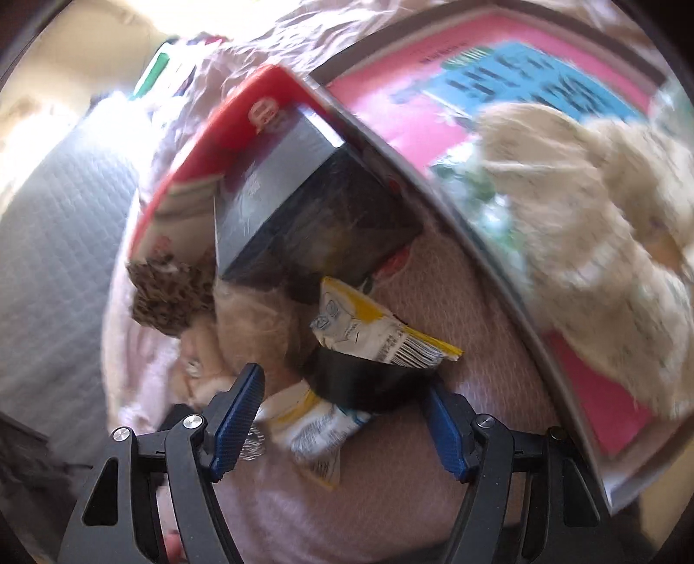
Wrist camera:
Q1. Locate the snack packets and estimate the distance from the camera (centimetres). If something is missing from the image, reply "missing".
A1. (347, 347), 10.2 cm

